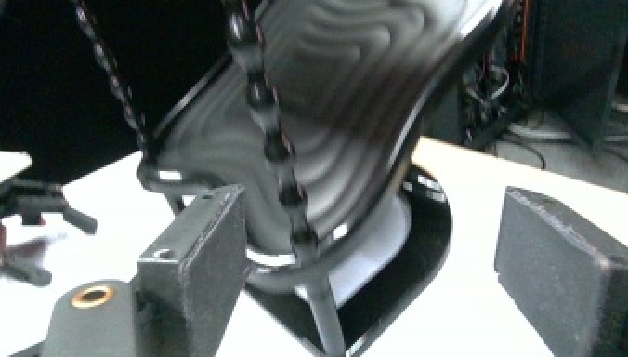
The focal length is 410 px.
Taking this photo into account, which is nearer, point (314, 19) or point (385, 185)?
point (385, 185)

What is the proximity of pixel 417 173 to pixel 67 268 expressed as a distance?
1.314 feet

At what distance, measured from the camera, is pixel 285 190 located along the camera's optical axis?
0.21 meters

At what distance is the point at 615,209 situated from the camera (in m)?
0.39

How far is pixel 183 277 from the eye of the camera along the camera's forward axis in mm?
67

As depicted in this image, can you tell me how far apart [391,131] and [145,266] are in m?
0.21

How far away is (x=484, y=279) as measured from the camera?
1.060 ft

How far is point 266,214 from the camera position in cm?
27.8

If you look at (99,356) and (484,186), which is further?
(484,186)

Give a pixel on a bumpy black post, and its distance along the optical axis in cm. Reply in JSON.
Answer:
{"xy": [264, 114], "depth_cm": 18.1}

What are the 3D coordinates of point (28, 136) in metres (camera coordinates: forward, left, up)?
(1.074, 0.737, 0.108)

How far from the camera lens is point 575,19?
1.34 meters

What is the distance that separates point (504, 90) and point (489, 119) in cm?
15.3

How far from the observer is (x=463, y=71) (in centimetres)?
27.1

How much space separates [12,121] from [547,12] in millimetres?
1795

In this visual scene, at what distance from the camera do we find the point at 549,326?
78mm

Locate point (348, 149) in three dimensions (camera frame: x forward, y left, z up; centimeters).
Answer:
(27.1, -2.3, 1.9)

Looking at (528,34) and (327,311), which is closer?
(327,311)
